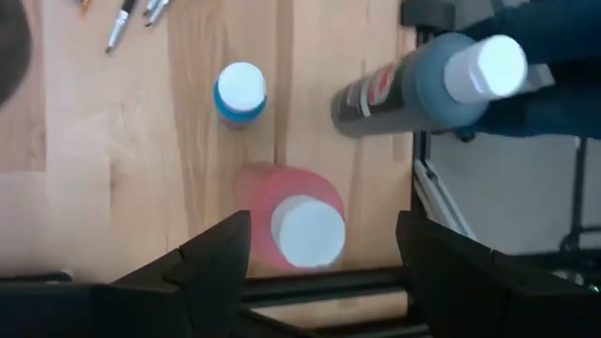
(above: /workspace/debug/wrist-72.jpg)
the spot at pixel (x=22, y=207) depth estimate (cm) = 23
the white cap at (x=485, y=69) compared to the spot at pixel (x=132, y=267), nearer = white cap at (x=485, y=69)
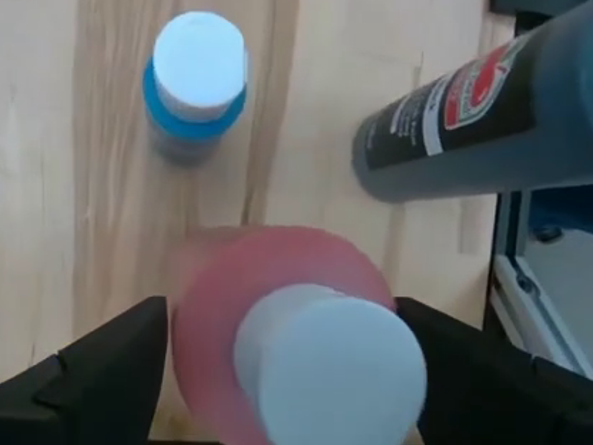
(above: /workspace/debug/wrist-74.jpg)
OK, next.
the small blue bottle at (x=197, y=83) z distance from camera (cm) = 12
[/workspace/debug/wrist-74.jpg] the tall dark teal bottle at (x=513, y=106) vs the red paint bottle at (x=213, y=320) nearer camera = red paint bottle
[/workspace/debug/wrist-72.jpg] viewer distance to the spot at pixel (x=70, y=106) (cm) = 23
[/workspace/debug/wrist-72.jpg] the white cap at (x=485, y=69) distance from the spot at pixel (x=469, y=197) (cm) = 96
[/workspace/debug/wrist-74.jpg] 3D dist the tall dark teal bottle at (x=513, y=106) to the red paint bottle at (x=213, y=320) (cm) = 11
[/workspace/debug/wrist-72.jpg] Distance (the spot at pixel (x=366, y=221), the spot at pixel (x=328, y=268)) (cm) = 6
